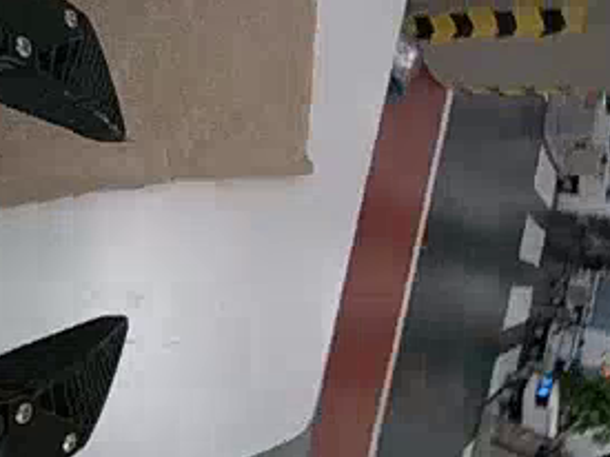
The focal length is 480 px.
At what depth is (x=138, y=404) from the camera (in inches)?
15.04

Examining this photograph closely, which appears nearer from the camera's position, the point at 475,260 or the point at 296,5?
the point at 296,5

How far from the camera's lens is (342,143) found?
556mm

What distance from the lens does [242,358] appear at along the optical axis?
479 millimetres

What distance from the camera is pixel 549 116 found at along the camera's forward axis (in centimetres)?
633.9

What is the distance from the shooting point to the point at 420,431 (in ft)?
13.176

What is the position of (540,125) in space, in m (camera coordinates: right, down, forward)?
(2.894, -1.271, 5.916)

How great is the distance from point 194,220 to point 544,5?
2.157 m

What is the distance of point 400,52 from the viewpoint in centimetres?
220.6

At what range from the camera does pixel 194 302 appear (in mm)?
411

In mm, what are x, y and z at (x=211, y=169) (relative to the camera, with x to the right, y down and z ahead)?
(-77, -49, 400)

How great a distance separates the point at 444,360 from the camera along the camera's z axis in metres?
4.242

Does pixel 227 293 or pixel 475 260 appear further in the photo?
pixel 475 260

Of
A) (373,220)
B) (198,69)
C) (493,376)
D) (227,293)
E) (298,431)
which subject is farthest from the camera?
(493,376)

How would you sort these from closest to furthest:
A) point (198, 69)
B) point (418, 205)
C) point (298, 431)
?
point (198, 69)
point (298, 431)
point (418, 205)

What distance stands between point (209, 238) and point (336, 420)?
252.7 cm

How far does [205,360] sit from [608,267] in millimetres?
14135

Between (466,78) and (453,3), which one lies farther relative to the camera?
(466,78)

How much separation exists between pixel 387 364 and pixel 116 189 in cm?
304.5

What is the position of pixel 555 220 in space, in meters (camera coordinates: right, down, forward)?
(4.376, -0.135, 8.401)

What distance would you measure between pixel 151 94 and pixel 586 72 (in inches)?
101.96

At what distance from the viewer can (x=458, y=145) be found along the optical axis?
3.554m

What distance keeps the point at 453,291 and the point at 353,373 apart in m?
1.666
